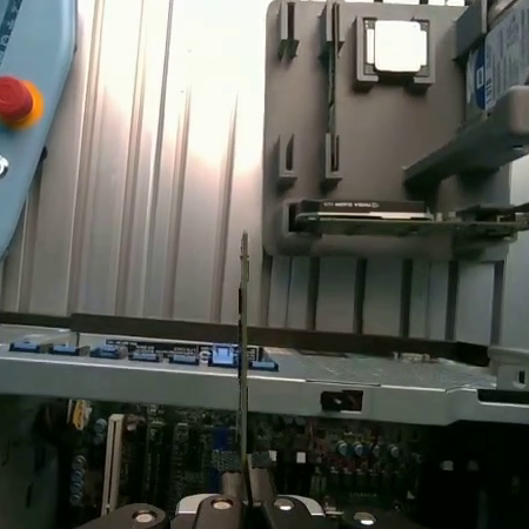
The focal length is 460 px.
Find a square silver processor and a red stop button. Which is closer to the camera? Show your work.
Square silver processor: pixel (395, 41), depth ≈ 37.5 cm
Red stop button: pixel (8, 94), depth ≈ 32.6 cm
Compare the depths: 32.6 < 37.5
Closer: red stop button
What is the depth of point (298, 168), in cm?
36.7
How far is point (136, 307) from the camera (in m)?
0.378
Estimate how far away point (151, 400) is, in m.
0.215
